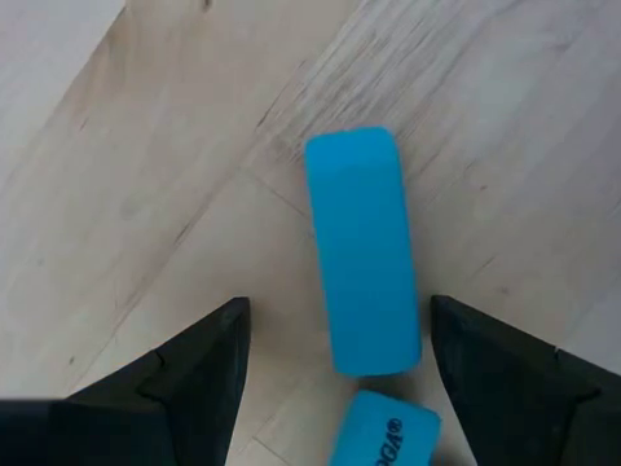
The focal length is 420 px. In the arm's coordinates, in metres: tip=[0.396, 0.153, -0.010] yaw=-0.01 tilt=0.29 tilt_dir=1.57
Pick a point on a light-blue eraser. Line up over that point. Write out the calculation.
Light-blue eraser: pixel (352, 161)
Going straight down, the gripper lands at: (338, 310)
Gap right in the image: about 0.002 m
Gap up in the image: about 0.036 m
Image right, in the arm's axes = (cos(yaw), sin(yaw)) = (cos(-0.01), sin(-0.01)) = (1.000, -0.010)
Image up, in the arm's axes = (-sin(yaw), cos(yaw)) = (0.010, 1.000)
Move = gap right * image right + gap up * image up = 0.002 * (1.000, -0.010) + 0.036 * (0.010, 1.000) = (0.002, 0.036) m
New position = tip + move = (0.396, 0.153) + (0.002, 0.036) = (0.398, 0.189) m
Length of the move = sqrt(0.002^2 + 0.036^2) = 0.036 m
Already lined up (within 0.02 m)? 0.036 >= 0.02, so no
